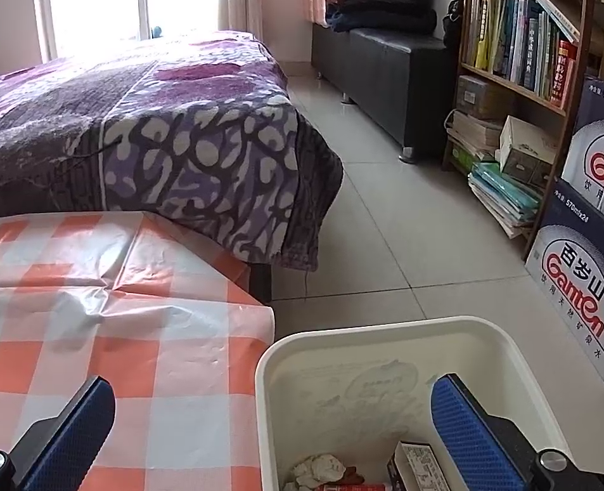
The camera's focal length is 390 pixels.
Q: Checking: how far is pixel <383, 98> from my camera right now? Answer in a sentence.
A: Pixel <383, 98> appears at a camera distance of 126.8 cm.
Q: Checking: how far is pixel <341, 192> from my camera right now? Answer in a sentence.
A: Pixel <341, 192> appears at a camera distance of 105.0 cm.
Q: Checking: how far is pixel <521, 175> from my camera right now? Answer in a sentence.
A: Pixel <521, 175> appears at a camera distance of 79.3 cm.
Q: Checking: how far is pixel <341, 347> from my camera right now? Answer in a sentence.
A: Pixel <341, 347> appears at a camera distance of 30.7 cm.
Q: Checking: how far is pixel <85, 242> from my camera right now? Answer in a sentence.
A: Pixel <85, 242> appears at a camera distance of 39.7 cm.
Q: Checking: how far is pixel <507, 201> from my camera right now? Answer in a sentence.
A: Pixel <507, 201> appears at a camera distance of 82.0 cm.
